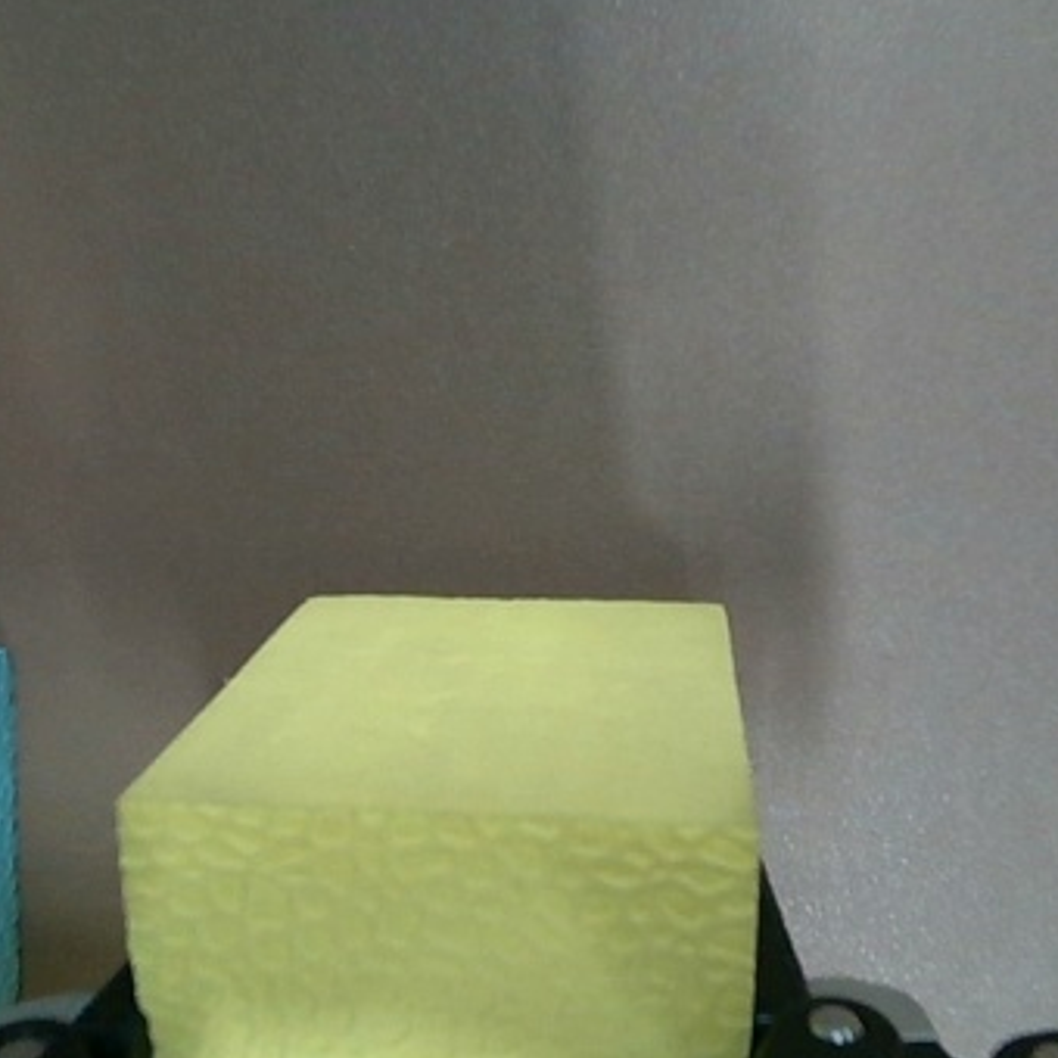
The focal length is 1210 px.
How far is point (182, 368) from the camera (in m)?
0.188
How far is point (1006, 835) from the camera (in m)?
0.187
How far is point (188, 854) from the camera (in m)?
0.107
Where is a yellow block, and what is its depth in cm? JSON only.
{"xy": [440, 863], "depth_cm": 10.5}
